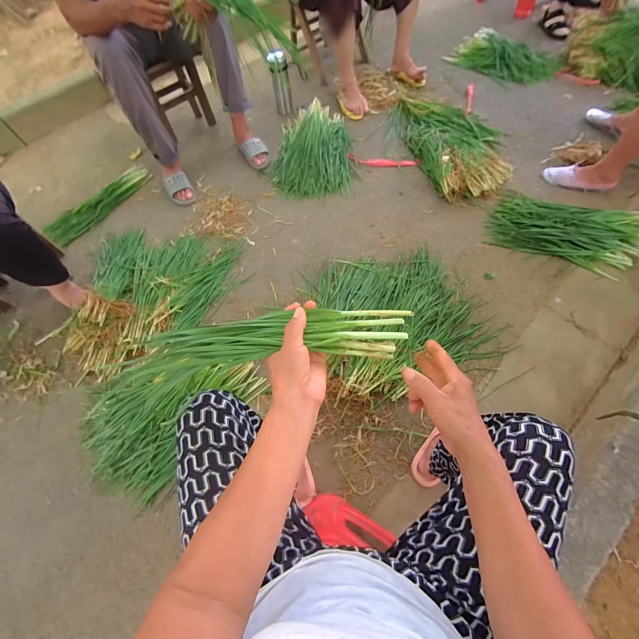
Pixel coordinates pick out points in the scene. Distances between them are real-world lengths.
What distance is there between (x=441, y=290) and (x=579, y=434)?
1.701ft

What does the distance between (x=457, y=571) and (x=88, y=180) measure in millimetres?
1821

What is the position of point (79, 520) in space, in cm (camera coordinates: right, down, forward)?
(-61.4, 51.5, 77.9)

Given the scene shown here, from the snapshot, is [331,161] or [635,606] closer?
[635,606]

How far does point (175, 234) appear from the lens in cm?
117.5

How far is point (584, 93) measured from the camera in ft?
4.829

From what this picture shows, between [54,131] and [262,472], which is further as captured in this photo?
[54,131]

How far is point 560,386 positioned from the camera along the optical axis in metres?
0.845

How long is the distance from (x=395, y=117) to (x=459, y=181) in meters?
0.549

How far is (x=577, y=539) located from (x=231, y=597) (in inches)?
28.32

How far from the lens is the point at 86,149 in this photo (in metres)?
1.545

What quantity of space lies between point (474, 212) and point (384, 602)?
4.017 ft

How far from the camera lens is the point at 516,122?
54.40 inches

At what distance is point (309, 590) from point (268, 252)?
3.197 feet

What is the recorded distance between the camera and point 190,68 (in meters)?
1.299

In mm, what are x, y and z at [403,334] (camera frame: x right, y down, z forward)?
(101, 18, 365)

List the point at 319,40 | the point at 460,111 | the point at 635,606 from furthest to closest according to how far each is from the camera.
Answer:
1. the point at 319,40
2. the point at 460,111
3. the point at 635,606

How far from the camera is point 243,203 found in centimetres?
123.9

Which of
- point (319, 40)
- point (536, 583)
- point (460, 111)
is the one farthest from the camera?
point (319, 40)

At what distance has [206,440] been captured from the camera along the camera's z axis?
0.454 metres

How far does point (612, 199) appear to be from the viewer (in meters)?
1.175

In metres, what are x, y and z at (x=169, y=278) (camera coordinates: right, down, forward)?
(-0.518, -0.142, 1.051)

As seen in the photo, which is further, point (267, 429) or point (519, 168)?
point (519, 168)
